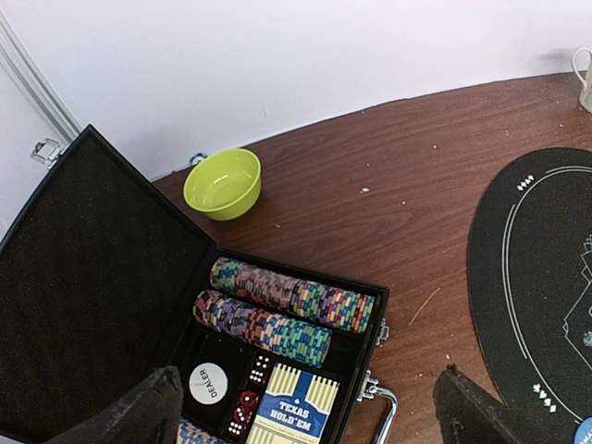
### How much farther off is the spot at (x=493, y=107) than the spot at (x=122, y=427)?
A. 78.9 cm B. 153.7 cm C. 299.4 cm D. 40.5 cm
D.

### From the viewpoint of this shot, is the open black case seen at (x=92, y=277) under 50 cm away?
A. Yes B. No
A.

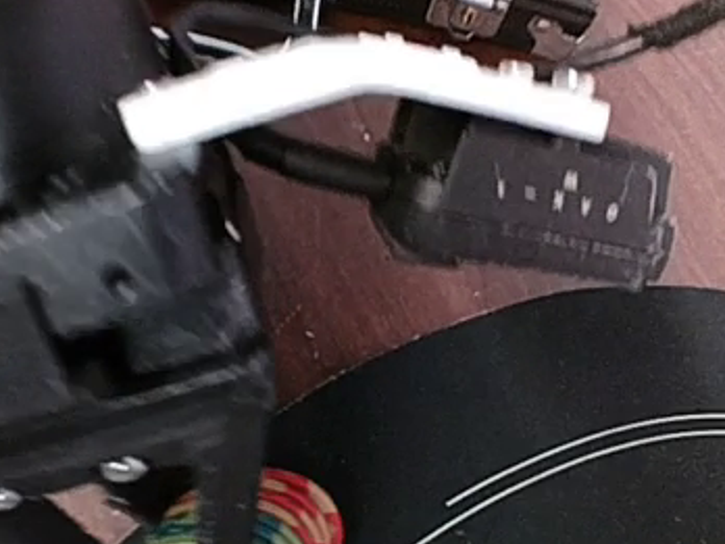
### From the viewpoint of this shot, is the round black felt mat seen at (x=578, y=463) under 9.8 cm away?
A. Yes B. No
B.

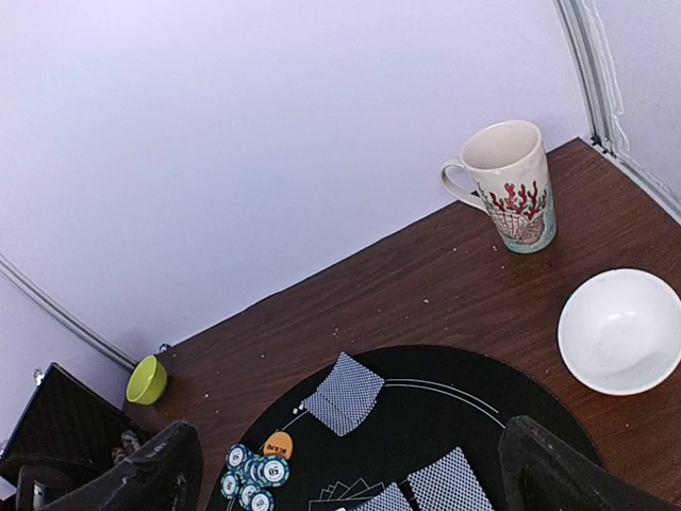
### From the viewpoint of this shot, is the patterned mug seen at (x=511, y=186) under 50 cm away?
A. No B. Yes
B.

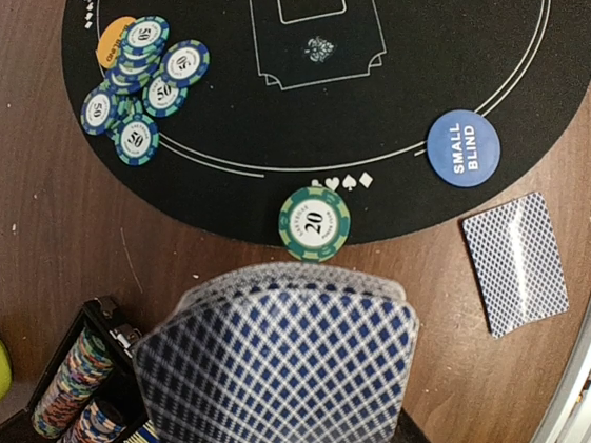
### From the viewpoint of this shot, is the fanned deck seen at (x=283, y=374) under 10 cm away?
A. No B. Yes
B.

